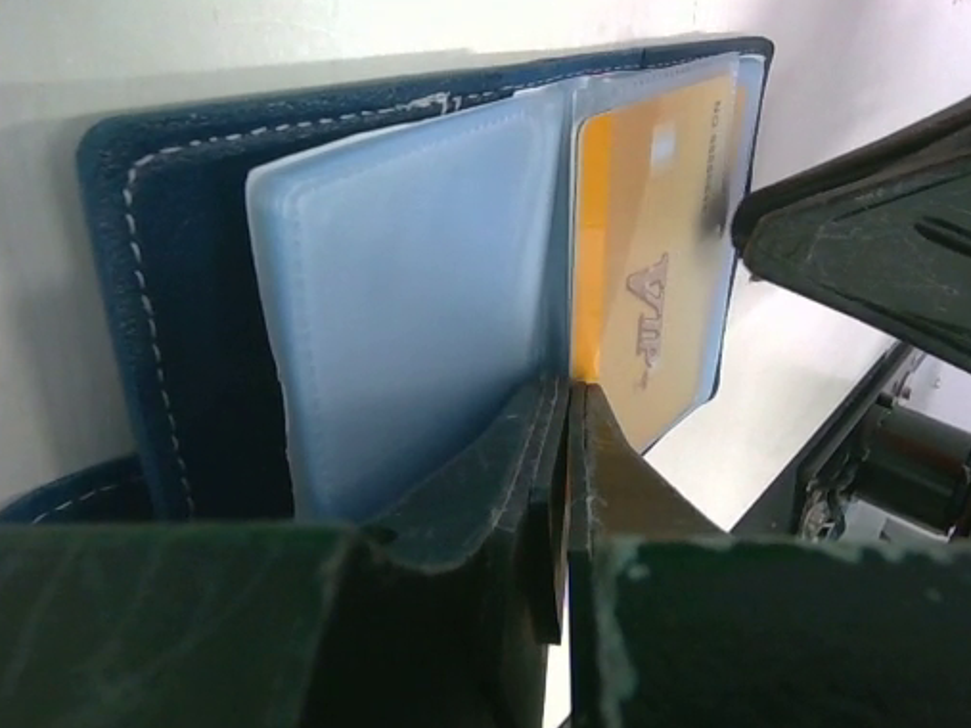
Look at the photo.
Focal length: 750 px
Q1. Suppose the arm on whichever side of the frame is closer handles the gold card seen at (654,158). Is that the right-side arm?
A1. Yes.

Q2. Someone facing the camera is told to glance toward the card holder seen at (165,171). With 12 o'clock straight ahead, should they glance nearer 9 o'clock or 3 o'clock?
A2. 3 o'clock.

